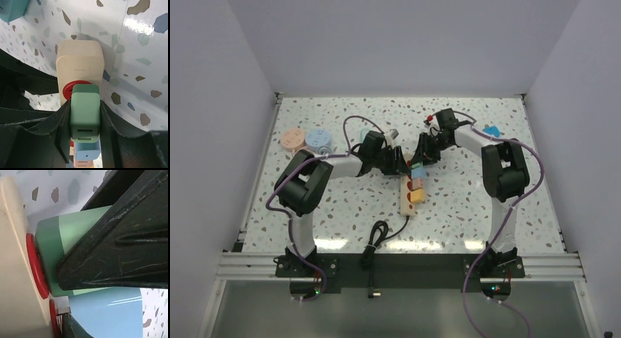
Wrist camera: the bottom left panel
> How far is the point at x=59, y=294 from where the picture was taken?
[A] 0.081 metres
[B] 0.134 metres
[B]
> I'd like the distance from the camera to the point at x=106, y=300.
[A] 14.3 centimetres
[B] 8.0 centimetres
[A]
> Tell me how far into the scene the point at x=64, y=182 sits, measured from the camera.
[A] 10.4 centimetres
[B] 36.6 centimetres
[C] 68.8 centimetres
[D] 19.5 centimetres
[D]
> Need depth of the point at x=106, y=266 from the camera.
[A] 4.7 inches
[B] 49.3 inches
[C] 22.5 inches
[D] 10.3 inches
[A]
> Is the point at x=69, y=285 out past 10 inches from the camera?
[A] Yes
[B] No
[B]
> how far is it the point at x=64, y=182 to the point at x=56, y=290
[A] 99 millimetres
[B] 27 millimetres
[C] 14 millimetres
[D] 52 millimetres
[A]
